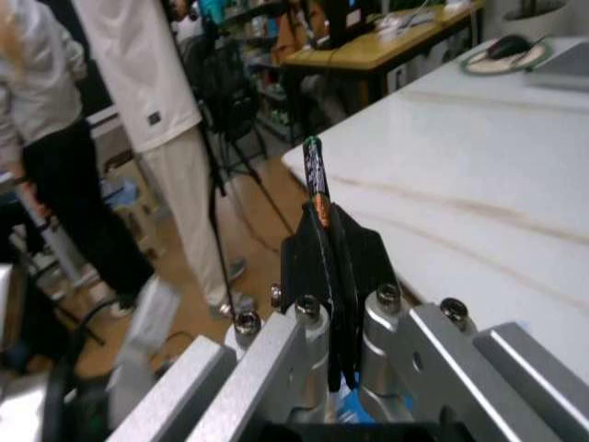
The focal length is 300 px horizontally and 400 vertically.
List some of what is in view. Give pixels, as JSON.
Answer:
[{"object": "battery", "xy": [318, 183]}]

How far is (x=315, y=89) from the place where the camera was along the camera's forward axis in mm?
2306

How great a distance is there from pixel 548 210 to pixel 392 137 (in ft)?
1.180

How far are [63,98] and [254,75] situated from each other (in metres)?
2.391

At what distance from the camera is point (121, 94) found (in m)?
1.099

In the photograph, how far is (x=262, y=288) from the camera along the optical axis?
5.807 feet

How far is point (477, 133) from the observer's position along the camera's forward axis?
0.616m

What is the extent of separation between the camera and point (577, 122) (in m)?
0.534

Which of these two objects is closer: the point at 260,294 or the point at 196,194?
the point at 196,194

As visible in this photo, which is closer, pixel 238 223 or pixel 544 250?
pixel 544 250

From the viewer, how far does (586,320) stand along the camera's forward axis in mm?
306

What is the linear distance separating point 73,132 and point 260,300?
1.146 meters

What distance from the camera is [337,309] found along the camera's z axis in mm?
96

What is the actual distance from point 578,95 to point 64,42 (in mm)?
1969

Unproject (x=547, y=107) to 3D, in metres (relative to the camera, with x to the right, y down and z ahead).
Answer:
(0.521, -0.177, 0.601)

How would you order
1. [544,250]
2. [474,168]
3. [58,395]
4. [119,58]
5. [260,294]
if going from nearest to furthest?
[58,395]
[544,250]
[474,168]
[119,58]
[260,294]

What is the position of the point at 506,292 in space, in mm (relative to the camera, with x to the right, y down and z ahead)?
(260, 63, 357)

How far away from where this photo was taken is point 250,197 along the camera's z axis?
2.624 metres
